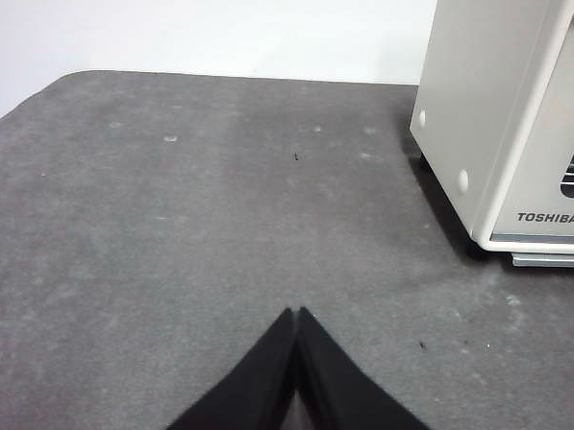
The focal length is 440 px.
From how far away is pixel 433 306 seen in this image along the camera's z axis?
0.966ft

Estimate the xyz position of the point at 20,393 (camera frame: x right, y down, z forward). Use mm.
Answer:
(-138, 93, 231)

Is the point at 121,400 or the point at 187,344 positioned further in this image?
the point at 187,344

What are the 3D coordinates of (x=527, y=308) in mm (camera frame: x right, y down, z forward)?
(164, 64, 297)

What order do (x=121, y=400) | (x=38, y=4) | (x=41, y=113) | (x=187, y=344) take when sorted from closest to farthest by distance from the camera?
(x=121, y=400), (x=187, y=344), (x=41, y=113), (x=38, y=4)

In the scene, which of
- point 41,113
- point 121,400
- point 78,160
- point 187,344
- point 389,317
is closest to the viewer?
point 121,400

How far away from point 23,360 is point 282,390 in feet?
0.706

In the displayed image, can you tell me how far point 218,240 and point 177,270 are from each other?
45 millimetres

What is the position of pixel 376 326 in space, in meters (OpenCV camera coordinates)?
(0.057, 0.072, 0.277)

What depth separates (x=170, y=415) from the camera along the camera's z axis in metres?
0.224

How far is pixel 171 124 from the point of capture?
21.31 inches

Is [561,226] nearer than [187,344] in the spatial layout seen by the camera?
No

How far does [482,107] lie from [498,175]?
0.055m

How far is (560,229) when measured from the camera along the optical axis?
30.0 centimetres

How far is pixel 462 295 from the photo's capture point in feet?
1.002

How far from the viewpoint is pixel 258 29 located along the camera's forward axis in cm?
67.3

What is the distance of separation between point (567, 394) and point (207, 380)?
0.659ft

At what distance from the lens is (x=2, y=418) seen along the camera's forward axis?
21.8 centimetres

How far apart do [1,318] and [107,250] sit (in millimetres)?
80

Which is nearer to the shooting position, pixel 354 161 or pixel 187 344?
pixel 187 344

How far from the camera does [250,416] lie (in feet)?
0.238

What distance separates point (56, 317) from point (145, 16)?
1.752ft

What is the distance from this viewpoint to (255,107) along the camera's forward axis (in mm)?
604
